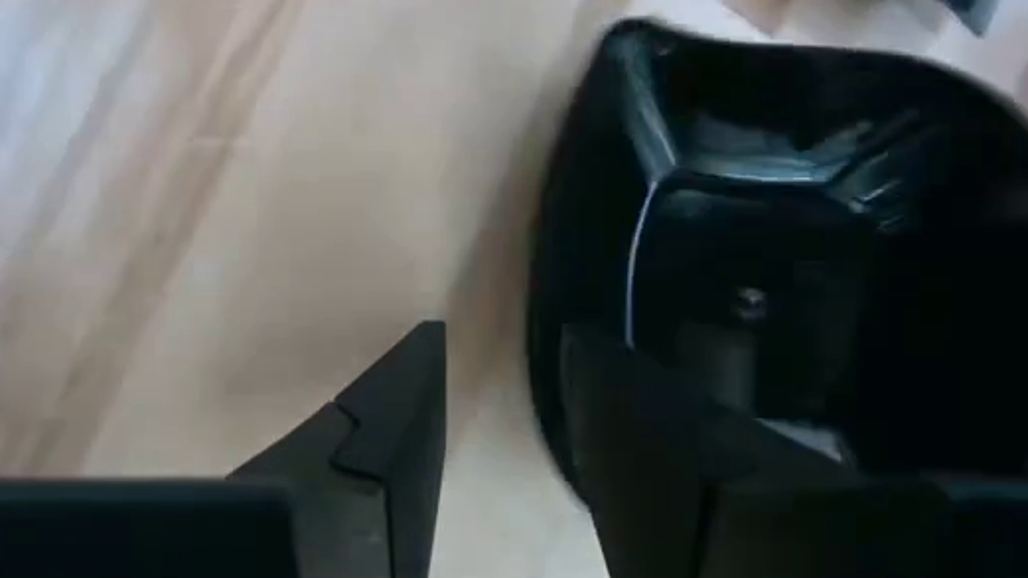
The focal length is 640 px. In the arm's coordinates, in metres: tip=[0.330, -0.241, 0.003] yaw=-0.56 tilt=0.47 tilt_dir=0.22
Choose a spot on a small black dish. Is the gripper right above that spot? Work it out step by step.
Small black dish: pixel (802, 257)
Where the gripper would land: (485, 344)
Error right in the picture ≈ 0.059 m
Error up in the picture ≈ 0.016 m
Picture right, in the arm's axes = (cos(yaw), sin(yaw)) = (cos(-0.56), sin(-0.56)) = (0.847, -0.531)
Picture up, in the arm's axes = (-sin(yaw), cos(yaw)) = (0.531, 0.847)
Move = error right · picture right + error up · picture up = 0.059 · (0.847, -0.531) + 0.016 · (0.531, 0.847) = (0.058, -0.018) m
New position = tip + move = (0.330, -0.241) + (0.058, -0.018) = (0.388, -0.259) m
Length of the move = √(0.058² + (-0.018)²) = 0.061 m
Lined up (within 0.02 m)? 0.061 ≥ 0.02, so no
